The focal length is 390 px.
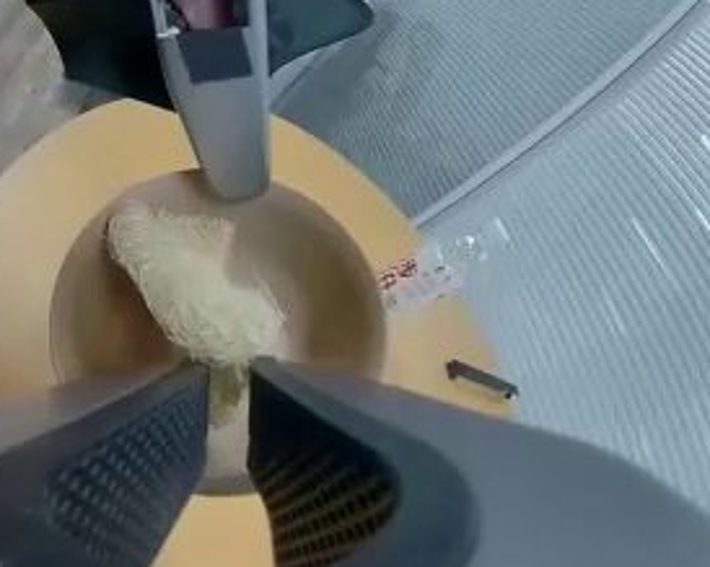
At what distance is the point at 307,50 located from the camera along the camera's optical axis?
1288 mm

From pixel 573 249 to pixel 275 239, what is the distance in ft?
3.088

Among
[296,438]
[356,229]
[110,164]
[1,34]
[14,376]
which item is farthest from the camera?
[1,34]

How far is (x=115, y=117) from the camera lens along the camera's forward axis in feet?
1.179

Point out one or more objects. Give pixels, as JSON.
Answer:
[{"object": "bowl", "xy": [322, 267]}, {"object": "pale scrubber", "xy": [195, 278]}]

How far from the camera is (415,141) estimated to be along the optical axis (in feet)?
4.298

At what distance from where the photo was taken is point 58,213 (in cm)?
26.4

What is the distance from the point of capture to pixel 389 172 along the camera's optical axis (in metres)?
1.357

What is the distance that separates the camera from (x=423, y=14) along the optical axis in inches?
54.62

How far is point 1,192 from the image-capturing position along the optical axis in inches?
8.67

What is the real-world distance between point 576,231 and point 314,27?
111.5cm

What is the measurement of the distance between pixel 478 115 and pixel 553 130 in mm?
261

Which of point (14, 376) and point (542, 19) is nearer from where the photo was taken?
point (14, 376)

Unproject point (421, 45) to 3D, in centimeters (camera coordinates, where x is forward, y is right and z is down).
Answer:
(137.3, 30.5, -89.0)

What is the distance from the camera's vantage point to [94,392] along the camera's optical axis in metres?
0.079

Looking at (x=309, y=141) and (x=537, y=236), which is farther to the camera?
(x=537, y=236)

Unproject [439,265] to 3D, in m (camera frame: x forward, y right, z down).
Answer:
(0.466, 0.095, -0.019)

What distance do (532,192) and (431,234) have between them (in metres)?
0.298
